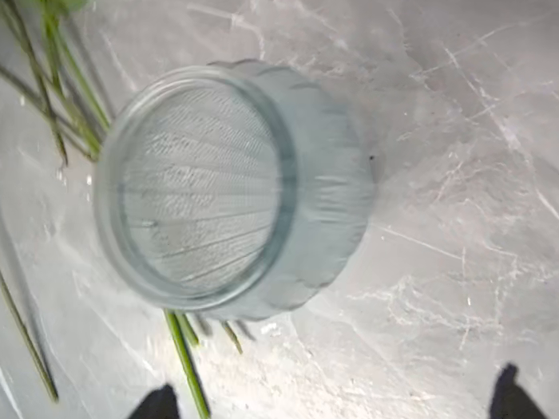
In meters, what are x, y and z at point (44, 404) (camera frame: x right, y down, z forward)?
(-0.171, 0.129, 0.446)

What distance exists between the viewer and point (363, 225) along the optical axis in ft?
1.199

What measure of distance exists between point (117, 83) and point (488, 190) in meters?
0.288

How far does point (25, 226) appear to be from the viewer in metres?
0.452

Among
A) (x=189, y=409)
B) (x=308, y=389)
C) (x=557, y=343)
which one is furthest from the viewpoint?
(x=189, y=409)

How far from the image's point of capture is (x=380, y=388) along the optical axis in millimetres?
366

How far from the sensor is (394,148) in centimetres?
35.9

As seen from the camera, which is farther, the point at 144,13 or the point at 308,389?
the point at 144,13

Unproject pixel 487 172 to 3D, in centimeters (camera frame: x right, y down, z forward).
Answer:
(13.7, -2.3, 34.0)

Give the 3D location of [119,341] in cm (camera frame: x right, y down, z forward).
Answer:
(-11.3, 8.5, 42.6)

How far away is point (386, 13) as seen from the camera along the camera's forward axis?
0.358 metres

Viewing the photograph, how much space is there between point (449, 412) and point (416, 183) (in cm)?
13.4

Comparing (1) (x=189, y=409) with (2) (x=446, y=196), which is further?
(1) (x=189, y=409)

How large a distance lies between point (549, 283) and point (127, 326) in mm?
293

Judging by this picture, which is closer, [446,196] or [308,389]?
[446,196]

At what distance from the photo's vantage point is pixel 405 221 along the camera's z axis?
35.8 centimetres

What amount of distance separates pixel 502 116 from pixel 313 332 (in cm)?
18.4

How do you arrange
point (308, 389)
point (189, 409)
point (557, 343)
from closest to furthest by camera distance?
1. point (557, 343)
2. point (308, 389)
3. point (189, 409)

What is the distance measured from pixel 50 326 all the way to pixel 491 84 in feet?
1.193

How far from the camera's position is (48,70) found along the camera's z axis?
44.8cm

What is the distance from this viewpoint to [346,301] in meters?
0.371

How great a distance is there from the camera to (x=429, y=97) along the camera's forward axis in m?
0.350

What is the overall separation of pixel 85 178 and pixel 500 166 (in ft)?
1.010
